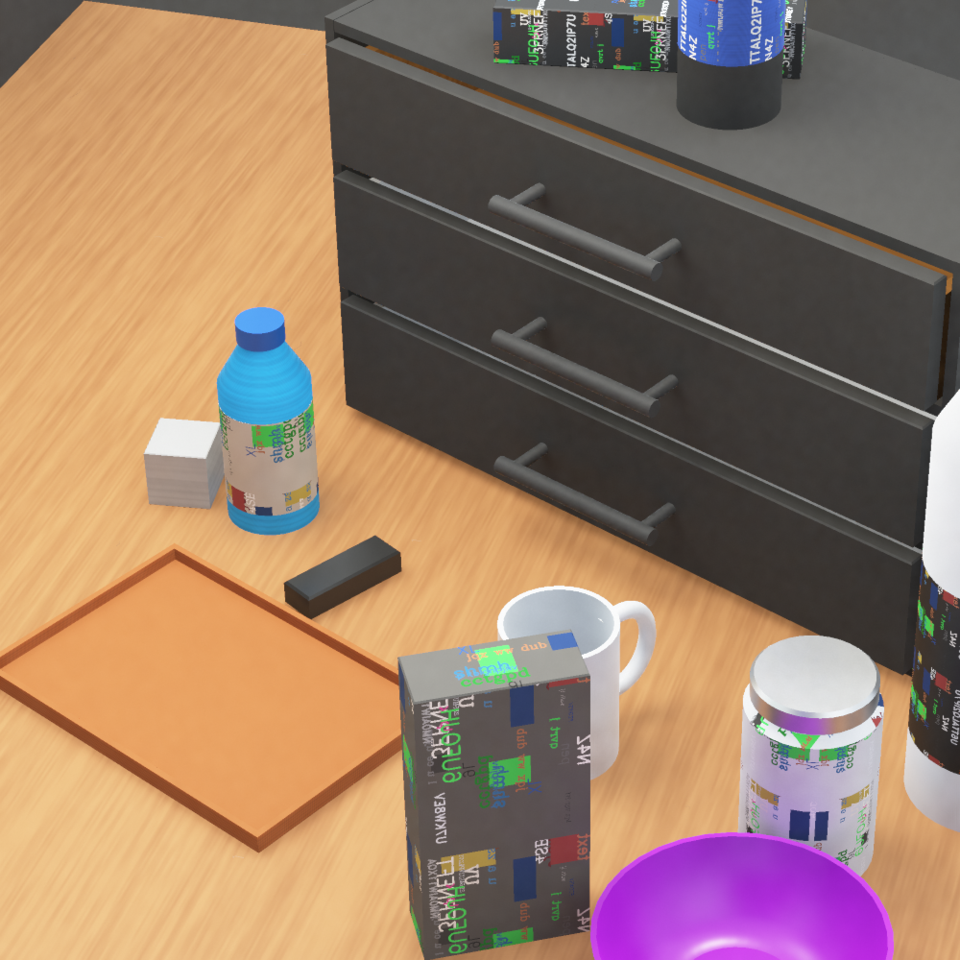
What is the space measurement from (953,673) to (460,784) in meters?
0.275

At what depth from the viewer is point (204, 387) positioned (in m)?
1.959

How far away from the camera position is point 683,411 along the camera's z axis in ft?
5.588

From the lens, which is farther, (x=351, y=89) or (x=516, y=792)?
(x=351, y=89)

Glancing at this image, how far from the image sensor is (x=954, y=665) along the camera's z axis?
152.5 cm

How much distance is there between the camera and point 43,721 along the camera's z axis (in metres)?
1.677

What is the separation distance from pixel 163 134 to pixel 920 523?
33.29 inches

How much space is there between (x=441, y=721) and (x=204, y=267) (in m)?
0.738

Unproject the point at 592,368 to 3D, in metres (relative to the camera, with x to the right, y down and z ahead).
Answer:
(0.067, -0.067, 1.739)

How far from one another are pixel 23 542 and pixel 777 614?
1.542ft

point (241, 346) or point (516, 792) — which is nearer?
point (516, 792)

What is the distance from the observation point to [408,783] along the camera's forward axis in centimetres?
147.2

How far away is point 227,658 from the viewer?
171.6 centimetres

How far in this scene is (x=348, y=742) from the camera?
1.651 metres

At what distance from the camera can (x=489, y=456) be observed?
72.61 inches

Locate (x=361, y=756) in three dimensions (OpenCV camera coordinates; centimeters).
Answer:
(-6.6, 15.4, 162.9)

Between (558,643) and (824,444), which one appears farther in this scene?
(824,444)
